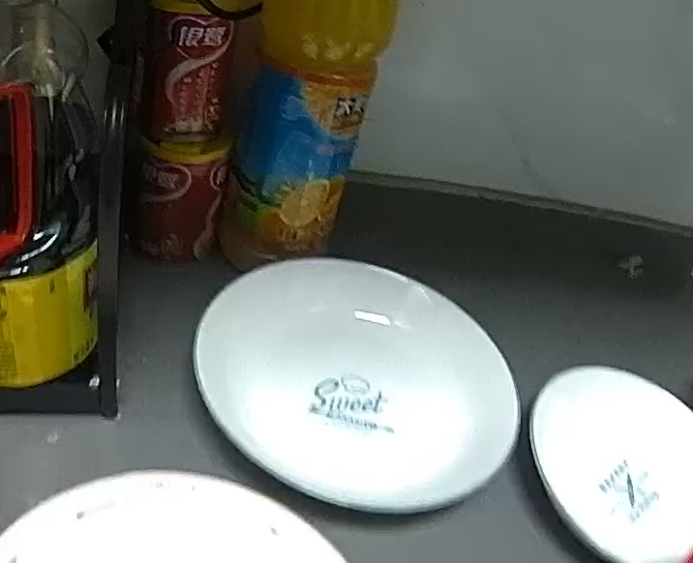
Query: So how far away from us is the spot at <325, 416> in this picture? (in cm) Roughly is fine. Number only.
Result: 44
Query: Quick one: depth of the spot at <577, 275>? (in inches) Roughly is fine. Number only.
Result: 26
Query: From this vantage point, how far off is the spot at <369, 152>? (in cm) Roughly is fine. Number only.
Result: 58
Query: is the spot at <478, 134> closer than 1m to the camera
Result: Yes
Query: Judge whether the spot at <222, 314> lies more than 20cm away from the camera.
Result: Yes
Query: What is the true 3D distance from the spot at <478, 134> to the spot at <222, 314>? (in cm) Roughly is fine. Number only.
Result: 28
